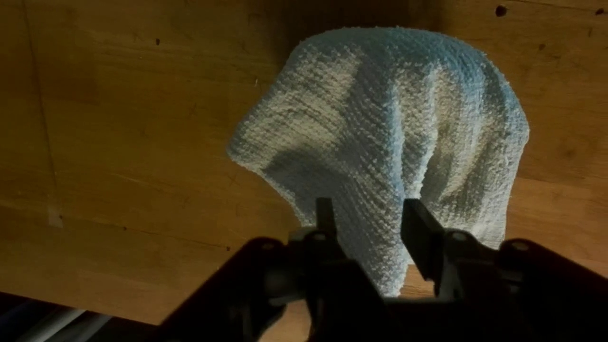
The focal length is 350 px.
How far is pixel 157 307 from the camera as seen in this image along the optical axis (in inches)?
18.87

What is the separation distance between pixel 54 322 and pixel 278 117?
94.6cm

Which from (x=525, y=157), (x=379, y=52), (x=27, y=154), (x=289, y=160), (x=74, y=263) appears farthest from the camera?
(x=74, y=263)

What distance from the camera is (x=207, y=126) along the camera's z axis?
37.5cm

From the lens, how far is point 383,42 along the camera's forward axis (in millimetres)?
188

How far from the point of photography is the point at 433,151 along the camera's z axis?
202mm

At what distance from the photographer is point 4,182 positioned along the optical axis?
0.440 m

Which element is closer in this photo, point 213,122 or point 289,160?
point 289,160

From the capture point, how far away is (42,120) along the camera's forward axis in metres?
0.400

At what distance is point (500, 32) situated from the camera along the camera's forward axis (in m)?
0.306

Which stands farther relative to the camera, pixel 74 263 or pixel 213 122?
pixel 74 263

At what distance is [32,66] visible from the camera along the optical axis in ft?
1.241

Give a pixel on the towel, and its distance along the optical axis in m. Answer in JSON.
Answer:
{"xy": [361, 119], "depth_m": 0.192}

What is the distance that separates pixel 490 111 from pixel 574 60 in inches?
7.38

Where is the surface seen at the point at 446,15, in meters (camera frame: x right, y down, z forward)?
(0.124, -0.138, 0.307)

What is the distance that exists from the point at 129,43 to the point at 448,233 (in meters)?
0.358

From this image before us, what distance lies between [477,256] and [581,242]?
34.6 cm

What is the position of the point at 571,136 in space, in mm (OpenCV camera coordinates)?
(250, -34, 329)
